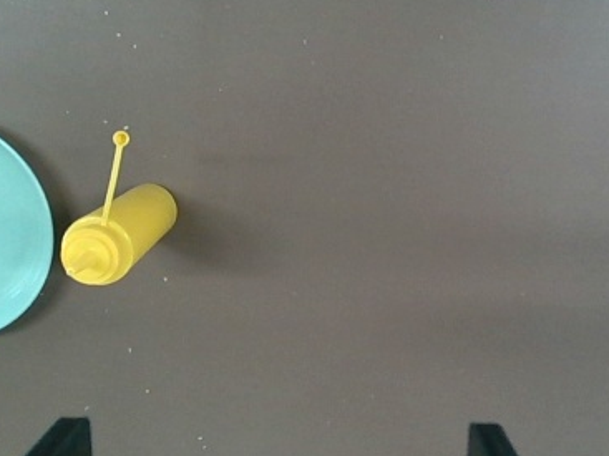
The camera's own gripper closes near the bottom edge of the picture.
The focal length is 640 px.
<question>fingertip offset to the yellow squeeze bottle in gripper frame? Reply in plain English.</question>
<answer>The fingertips need to go 12.7 centimeters to the left, 0.8 centimeters up and 25.8 centimeters forward.</answer>
